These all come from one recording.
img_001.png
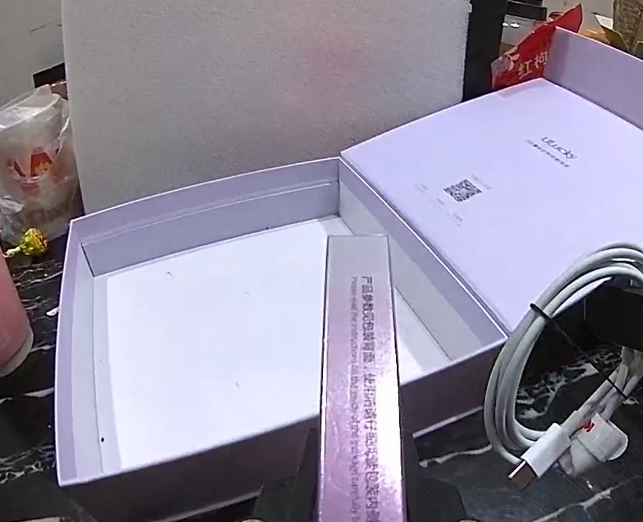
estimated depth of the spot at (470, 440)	225 mm
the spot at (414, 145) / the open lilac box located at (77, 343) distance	274 mm
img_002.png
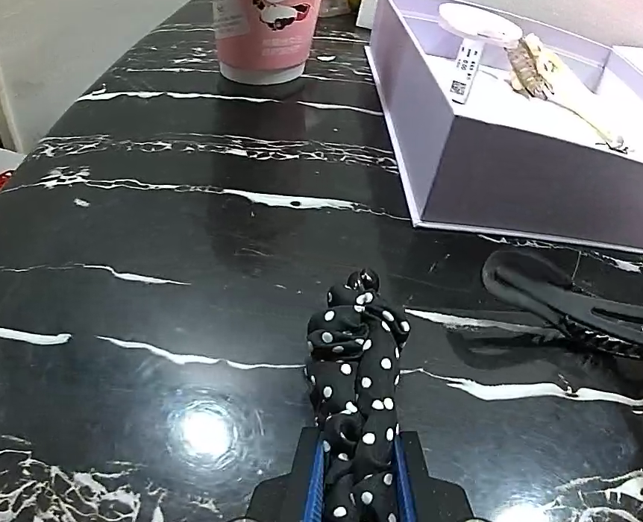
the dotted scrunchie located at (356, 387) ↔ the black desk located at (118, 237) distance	121 mm
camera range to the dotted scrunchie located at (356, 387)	116 mm
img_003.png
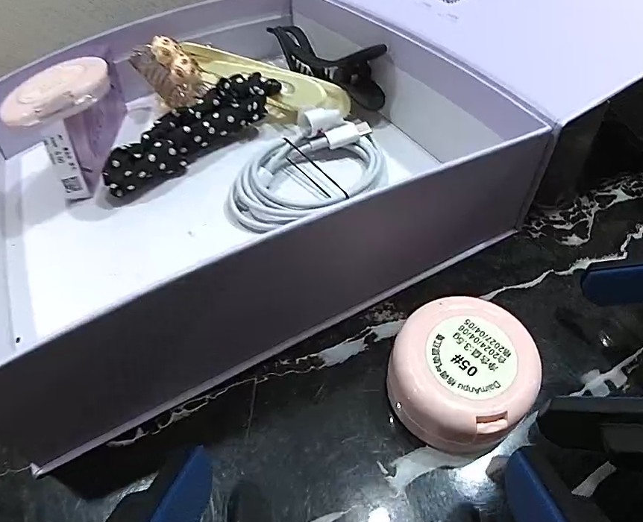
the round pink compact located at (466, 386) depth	123 mm
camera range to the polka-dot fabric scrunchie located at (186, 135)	208 mm
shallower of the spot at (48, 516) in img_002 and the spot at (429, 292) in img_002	the spot at (48, 516) in img_002
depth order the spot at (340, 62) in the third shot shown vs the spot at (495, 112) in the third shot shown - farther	the spot at (340, 62) in the third shot shown
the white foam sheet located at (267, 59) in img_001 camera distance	339 mm
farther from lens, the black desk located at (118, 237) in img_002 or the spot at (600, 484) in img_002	the black desk located at (118, 237) in img_002
